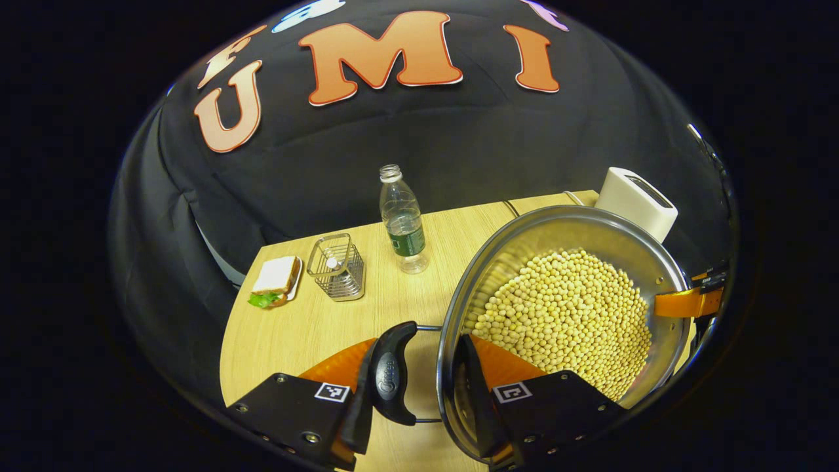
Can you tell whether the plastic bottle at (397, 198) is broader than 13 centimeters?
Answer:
no
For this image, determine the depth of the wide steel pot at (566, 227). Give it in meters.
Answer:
~0.180 meters
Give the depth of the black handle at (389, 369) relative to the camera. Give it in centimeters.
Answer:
~9.3 centimeters
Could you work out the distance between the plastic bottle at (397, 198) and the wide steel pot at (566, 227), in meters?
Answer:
~0.211 meters
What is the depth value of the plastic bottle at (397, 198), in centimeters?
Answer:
~27.4 centimeters
